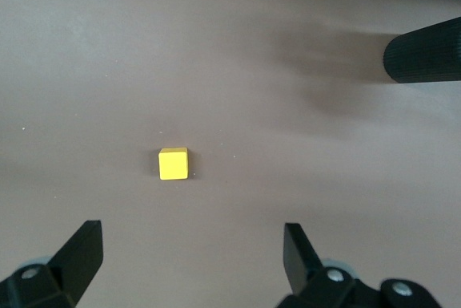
(1) How far ahead along the tool axis is the block from the TCP?
Solution: 0.391 m
(2) need to line the fingers up with the block, which way, left or right?
Solution: left
